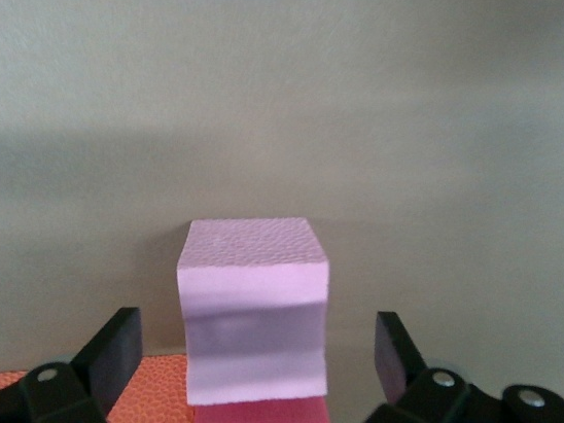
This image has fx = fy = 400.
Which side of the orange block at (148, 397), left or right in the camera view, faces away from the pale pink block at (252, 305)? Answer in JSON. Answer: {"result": "left"}
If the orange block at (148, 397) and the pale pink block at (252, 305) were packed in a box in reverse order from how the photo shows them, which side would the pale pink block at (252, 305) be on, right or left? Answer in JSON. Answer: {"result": "left"}
